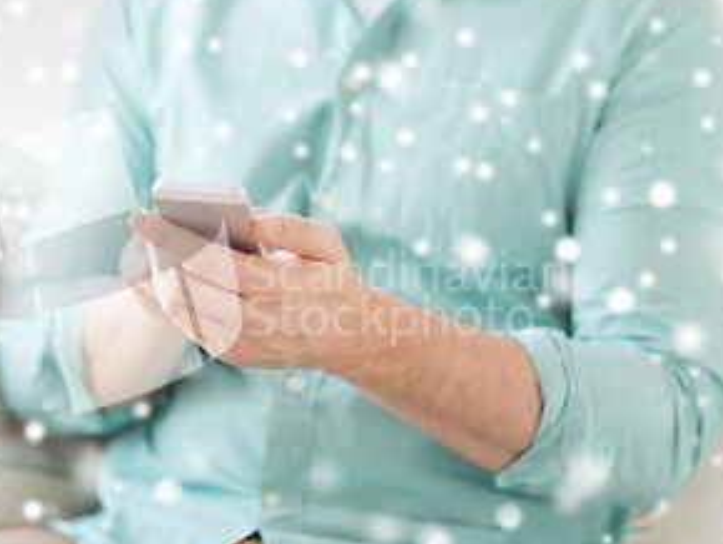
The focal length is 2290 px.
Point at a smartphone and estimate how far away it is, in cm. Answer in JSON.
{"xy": [208, 210], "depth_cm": 138.9}
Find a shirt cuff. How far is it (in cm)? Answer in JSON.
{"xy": [559, 422], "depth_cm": 154.4}
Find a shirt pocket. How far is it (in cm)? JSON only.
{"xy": [467, 173], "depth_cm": 165.7}
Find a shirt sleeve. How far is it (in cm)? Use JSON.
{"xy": [651, 270], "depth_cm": 160.2}
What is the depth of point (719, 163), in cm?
163.5
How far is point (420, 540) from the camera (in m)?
1.613
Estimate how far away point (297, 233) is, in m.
1.439
